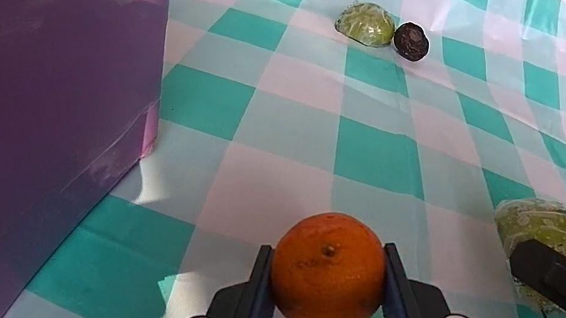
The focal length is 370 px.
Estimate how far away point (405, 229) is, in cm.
19.2
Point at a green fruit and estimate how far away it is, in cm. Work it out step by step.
Pixel: (363, 23)
Endpoints: (342, 12), (393, 35)
Apparent span = sqrt((393 - 342)**2 + (35 - 12)**2) = 56 px
Physical span ~ 5.5 cm
Distance = focal length * physical span / apparent span = 370 * 5.5 / 56 = 36.3 cm
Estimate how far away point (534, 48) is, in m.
0.43
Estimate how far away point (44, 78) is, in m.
0.07
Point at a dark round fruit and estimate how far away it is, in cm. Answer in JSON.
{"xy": [410, 39], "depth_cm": 35.0}
